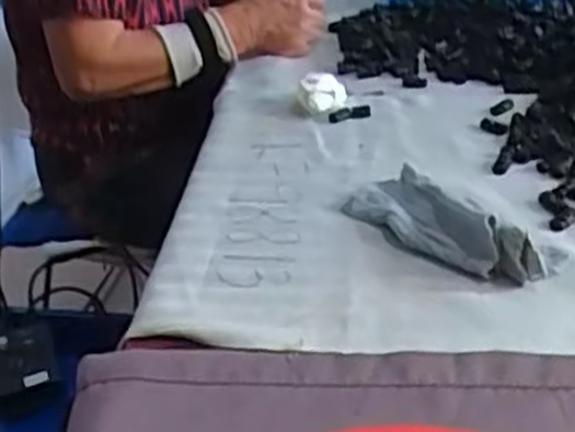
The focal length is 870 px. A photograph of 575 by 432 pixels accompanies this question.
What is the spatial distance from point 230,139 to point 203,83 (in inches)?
8.46

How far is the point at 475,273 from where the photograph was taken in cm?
62.5

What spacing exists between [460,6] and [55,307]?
0.625m

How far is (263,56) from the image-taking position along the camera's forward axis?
3.481 ft

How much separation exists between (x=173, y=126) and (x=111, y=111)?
77 mm

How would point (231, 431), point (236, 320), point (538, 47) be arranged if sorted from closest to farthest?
point (231, 431) → point (236, 320) → point (538, 47)

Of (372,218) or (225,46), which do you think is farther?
(225,46)

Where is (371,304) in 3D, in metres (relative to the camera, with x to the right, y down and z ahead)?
(0.060, 0.063, 0.616)

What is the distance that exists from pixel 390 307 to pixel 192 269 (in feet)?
0.511

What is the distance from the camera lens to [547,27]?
0.973 meters

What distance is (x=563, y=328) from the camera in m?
0.579

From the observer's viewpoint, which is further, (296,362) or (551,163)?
(551,163)

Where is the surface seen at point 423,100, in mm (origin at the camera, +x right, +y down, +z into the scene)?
(147, -125, 934)

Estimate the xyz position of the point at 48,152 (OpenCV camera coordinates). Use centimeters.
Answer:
(-31.2, -8.2, 114.9)

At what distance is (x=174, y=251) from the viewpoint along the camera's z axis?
0.685m

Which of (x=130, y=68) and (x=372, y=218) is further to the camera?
(x=130, y=68)

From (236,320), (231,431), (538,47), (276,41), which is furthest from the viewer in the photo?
(276,41)

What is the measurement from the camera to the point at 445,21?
1.062m

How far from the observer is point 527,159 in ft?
2.570

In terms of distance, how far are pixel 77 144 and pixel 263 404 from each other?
65.2 centimetres

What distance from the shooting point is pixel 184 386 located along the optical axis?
548 mm

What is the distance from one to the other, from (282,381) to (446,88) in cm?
51.5

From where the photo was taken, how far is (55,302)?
1091mm
